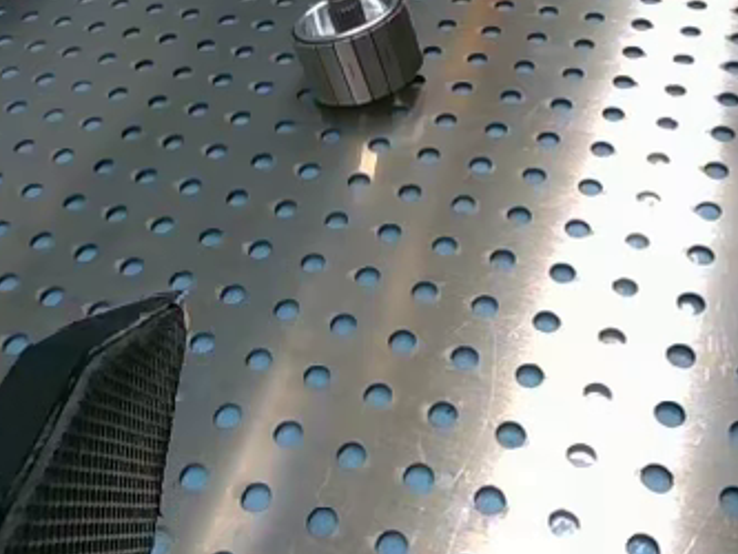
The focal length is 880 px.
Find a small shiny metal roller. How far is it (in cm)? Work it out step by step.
Pixel: (355, 43)
Opposite edges: (299, 60), (412, 27)
Size in the image = sqrt((412 - 299)^2 + (60 - 27)^2) = 118 px
Real size: about 3.3 cm
Depth = focal length * real size / size in the image = 880 * 3.3 / 118 = 24.6 cm
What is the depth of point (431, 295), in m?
0.204
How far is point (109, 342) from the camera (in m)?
0.083
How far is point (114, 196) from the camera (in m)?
0.236
